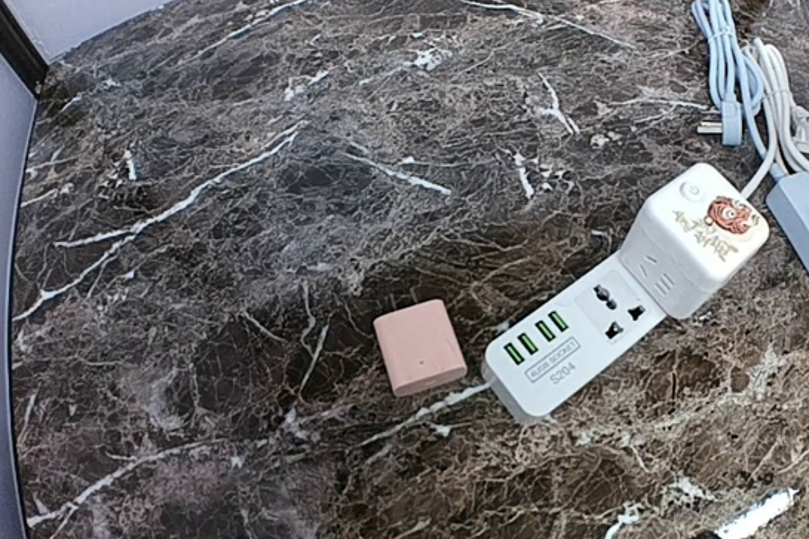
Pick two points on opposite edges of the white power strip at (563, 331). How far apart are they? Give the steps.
Real size ≈ 4.7 cm
Edges: (543, 306), (596, 374)
Size in the image = √((596 − 543)² + (374 − 306)²) = 86 px
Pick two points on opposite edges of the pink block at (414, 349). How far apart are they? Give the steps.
Real size ≈ 4.0 cm
Edges: (384, 359), (455, 336)
Size in the image = √((455 − 384)² + (359 − 336)²) = 75 px
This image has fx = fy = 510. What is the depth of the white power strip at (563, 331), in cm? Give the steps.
Depth = focal length × real size ÷ size in the image = 510 × 4.7 ÷ 86 = 27.9 cm
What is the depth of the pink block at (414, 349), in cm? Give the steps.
Depth = focal length × real size ÷ size in the image = 510 × 4.0 ÷ 75 = 27.2 cm
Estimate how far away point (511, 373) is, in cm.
26.6
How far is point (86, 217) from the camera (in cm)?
33.4
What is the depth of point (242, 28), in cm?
41.5
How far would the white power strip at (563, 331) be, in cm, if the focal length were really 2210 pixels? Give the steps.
Depth = focal length × real size ÷ size in the image = 2210 × 4.7 ÷ 86 = 120.8 cm
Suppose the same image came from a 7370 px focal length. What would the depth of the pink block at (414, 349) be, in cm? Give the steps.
Depth = focal length × real size ÷ size in the image = 7370 × 4.0 ÷ 75 = 393.1 cm
